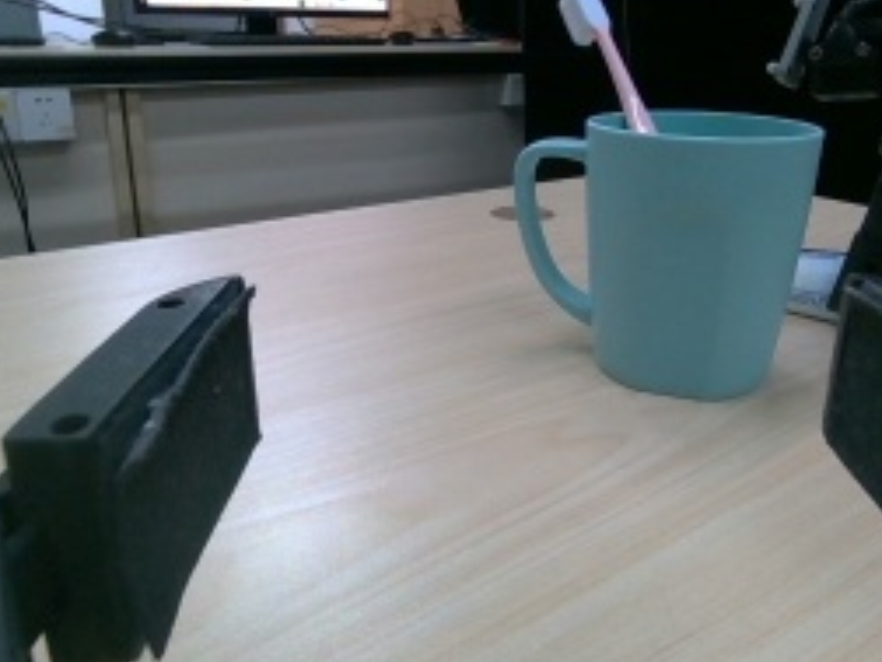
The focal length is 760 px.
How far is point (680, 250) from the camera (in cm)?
26.8
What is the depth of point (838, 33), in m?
0.33
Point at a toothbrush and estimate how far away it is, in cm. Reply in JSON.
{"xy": [582, 5], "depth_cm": 33.3}
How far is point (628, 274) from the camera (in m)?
0.28
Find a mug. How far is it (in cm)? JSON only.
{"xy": [698, 190], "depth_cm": 25.8}
